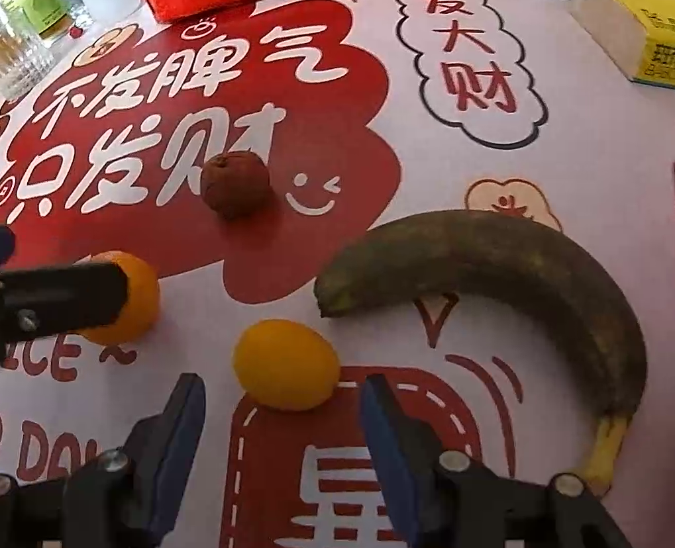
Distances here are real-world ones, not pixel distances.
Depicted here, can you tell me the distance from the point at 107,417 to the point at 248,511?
0.07 m

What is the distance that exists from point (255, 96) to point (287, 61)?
0.04m

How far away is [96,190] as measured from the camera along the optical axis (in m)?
0.21

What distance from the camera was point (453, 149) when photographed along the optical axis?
0.19 meters

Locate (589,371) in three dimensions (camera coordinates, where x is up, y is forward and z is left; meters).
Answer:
(-0.033, 0.120, -0.090)

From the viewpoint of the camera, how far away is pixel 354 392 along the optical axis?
14.5cm

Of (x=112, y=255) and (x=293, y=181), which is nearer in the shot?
(x=112, y=255)

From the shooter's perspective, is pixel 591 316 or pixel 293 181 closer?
pixel 591 316

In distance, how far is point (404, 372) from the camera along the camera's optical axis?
0.479 ft

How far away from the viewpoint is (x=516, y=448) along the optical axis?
12.8 cm

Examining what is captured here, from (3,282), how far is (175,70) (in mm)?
251

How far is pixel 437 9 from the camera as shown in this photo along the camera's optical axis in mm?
257

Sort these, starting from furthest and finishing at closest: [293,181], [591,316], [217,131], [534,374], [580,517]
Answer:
[217,131]
[293,181]
[534,374]
[591,316]
[580,517]

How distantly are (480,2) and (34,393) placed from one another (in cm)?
40.5

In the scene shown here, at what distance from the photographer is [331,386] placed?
0.433 ft

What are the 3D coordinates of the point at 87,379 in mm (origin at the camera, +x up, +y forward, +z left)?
(-50, 157, 115)

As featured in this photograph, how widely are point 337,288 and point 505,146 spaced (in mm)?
121

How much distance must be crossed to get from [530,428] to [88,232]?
23.8 centimetres

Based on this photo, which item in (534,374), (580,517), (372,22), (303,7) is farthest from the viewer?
(303,7)

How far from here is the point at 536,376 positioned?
0.454 feet

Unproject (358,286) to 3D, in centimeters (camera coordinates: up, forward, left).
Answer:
(-0.4, 14.1, -0.7)

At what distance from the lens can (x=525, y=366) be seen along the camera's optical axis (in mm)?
141
